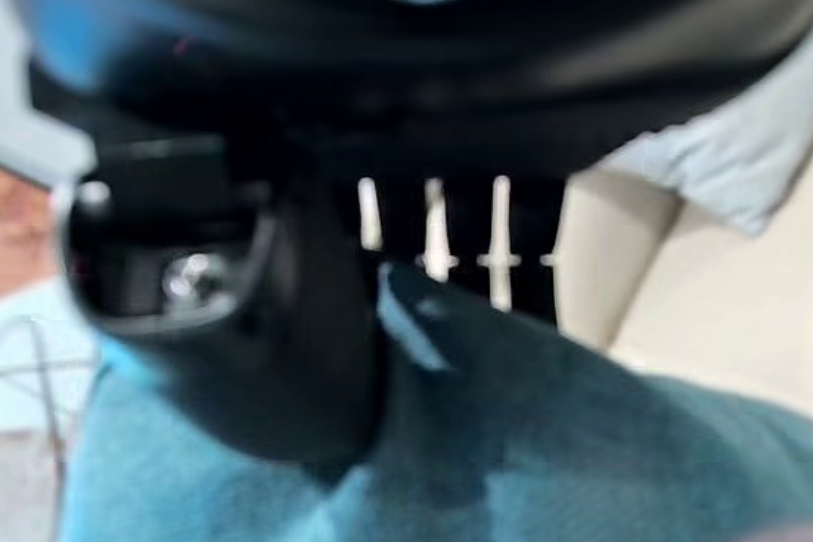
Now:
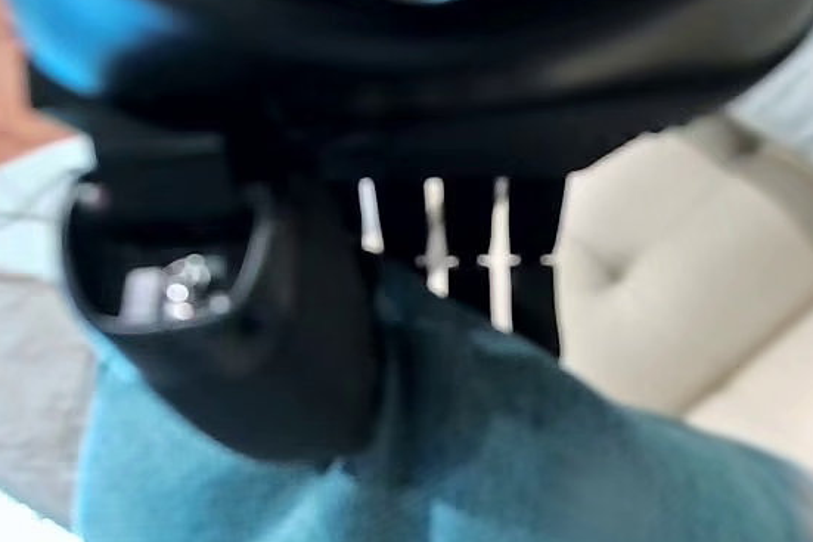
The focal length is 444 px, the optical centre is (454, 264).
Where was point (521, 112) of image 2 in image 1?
on the gripper
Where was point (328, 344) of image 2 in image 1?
on the gripper
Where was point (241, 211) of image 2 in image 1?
on the gripper
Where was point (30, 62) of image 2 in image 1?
on the gripper
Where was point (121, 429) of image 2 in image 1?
moved
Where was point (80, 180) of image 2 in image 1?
on the gripper
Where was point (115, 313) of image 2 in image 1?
on the gripper
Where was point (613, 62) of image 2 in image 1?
on the gripper
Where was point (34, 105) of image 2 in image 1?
on the gripper
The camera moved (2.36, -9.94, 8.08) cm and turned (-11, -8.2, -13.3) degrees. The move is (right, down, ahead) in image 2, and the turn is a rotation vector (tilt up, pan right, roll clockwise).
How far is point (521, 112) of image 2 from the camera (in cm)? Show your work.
In image 1: it moves with the camera, so can't triangulate
Estimated depth ≈ 6.0 cm
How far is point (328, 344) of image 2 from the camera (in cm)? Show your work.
In image 1: it moves with the camera, so can't triangulate
Estimated depth ≈ 6.5 cm
